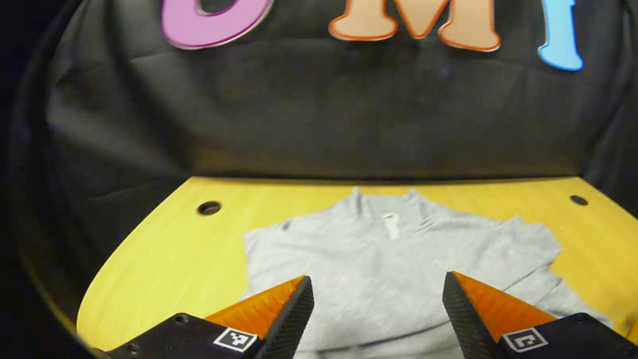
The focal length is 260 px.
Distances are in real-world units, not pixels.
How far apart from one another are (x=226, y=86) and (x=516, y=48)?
0.573m

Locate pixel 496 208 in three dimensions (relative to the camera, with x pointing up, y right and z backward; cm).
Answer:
(-6.6, 32.7, -38.8)

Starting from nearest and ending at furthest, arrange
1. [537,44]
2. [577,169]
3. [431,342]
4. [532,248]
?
[431,342]
[532,248]
[537,44]
[577,169]

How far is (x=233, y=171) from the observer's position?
544mm

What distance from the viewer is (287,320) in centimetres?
10.3

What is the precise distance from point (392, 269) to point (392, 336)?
105 millimetres

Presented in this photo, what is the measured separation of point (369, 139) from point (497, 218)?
0.290 metres

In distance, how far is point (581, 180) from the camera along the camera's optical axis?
1.385ft

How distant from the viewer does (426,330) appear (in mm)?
206

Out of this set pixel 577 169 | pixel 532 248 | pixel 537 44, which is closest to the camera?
pixel 532 248

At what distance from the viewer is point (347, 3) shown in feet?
1.085

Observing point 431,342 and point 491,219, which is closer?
point 431,342

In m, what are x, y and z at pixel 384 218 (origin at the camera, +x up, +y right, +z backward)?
(-0.070, 0.103, -0.390)

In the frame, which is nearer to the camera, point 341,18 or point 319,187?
point 341,18

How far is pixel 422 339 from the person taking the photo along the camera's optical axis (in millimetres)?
196

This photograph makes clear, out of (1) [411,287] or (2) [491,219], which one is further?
(2) [491,219]

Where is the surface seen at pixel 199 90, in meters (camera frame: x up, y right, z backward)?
(0.195, -0.253, -0.446)

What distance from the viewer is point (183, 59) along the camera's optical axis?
16.10 inches

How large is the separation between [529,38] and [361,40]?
0.352 m

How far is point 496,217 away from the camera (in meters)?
0.363

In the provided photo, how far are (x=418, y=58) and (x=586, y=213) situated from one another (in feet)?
1.689

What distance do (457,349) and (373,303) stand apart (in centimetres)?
11.3

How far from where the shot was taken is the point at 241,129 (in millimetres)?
484
